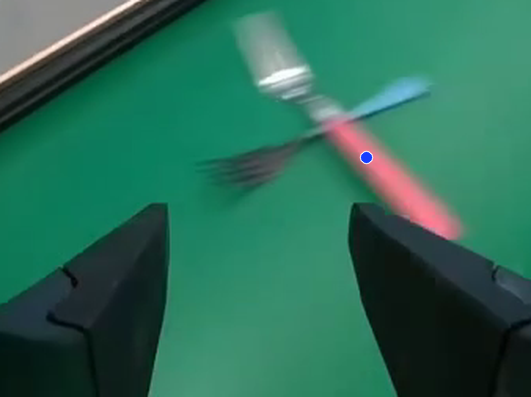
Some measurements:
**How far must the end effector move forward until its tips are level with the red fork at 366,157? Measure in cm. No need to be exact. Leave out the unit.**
18

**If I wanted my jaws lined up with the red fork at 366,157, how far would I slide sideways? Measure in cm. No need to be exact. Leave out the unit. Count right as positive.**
+8

